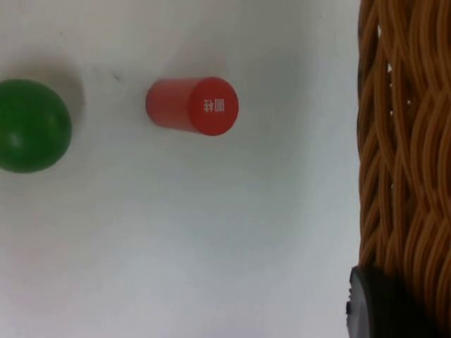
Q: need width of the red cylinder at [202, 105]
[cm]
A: 2.7 cm
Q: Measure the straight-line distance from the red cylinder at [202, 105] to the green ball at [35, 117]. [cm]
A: 7.7 cm
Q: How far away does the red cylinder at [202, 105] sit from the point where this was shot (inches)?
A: 8.5 in
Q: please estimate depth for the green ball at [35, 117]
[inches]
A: 7.7 in
